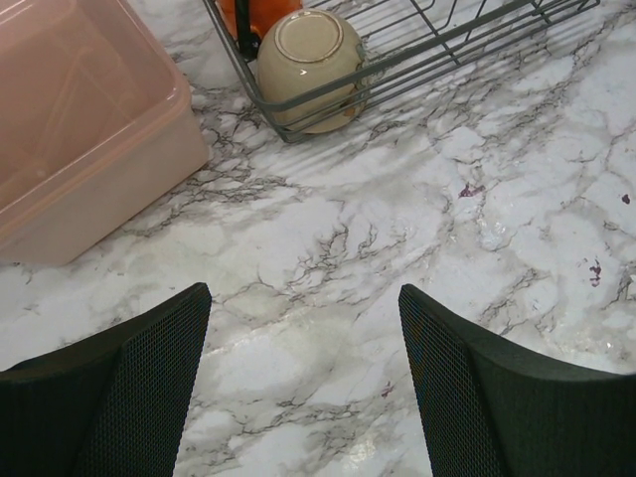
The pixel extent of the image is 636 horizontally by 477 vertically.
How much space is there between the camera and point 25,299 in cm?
37.0

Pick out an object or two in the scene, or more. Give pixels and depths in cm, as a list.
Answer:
- bowl (308, 60): 32.1 cm

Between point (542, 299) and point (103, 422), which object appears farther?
point (542, 299)

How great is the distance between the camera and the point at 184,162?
0.359 meters

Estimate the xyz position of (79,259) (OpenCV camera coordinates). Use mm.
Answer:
(-237, 16, 378)

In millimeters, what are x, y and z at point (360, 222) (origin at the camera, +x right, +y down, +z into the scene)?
(38, -20, 374)

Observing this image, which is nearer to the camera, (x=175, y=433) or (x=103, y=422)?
(x=103, y=422)

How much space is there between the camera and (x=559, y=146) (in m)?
0.385

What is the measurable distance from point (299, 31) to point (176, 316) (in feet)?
0.971

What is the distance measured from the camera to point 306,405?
0.335 metres

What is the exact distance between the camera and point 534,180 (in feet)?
1.236

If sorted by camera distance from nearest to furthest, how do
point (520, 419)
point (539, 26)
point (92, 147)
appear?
point (520, 419) → point (92, 147) → point (539, 26)

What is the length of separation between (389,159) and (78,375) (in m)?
0.356

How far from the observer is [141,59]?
25.6cm

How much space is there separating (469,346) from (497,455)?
0.023 metres

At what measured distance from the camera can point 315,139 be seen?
1.308ft

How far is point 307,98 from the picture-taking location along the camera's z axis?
0.294 metres

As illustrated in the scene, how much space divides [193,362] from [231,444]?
0.240 metres
